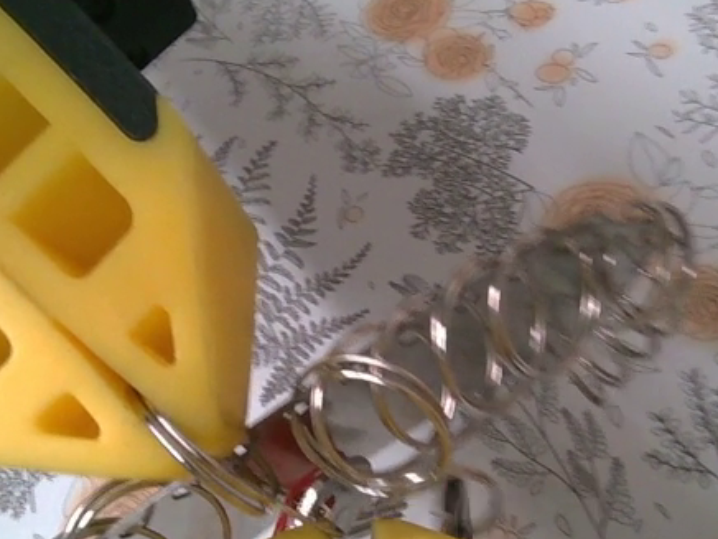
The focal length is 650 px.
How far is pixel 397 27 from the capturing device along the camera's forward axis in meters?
0.305

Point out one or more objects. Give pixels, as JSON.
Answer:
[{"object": "keyring", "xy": [540, 307]}]

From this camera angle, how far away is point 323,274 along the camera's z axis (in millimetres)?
242

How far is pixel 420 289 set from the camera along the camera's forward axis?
0.755 feet

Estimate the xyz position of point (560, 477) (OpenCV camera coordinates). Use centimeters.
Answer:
(6.0, 6.2, 18.8)

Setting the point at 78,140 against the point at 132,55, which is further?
the point at 132,55

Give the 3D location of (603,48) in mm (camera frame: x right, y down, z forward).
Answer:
(101, -91, 272)

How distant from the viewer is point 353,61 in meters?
0.299

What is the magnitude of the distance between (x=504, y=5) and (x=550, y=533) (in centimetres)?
22.8

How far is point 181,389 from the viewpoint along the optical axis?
0.070 metres

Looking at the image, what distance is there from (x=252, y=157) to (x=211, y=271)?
0.216 metres

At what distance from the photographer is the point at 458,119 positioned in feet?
0.881

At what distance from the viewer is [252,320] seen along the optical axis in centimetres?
8.7

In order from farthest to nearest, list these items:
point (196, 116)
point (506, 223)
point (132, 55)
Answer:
point (196, 116) → point (506, 223) → point (132, 55)

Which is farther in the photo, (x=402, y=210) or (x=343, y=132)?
(x=343, y=132)

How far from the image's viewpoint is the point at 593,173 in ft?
0.793

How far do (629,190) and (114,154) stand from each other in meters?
0.207

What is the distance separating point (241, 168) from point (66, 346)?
0.717ft
